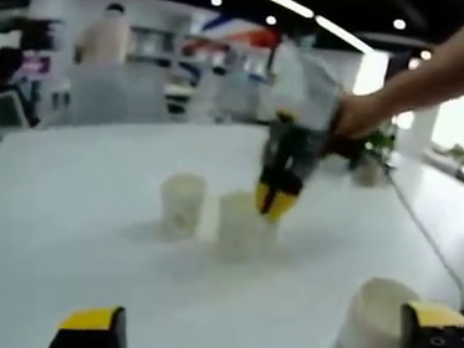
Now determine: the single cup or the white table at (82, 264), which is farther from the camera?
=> The single cup.
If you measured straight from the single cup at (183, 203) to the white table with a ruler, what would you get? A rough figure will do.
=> 172 mm.
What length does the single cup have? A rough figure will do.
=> 95 mm.
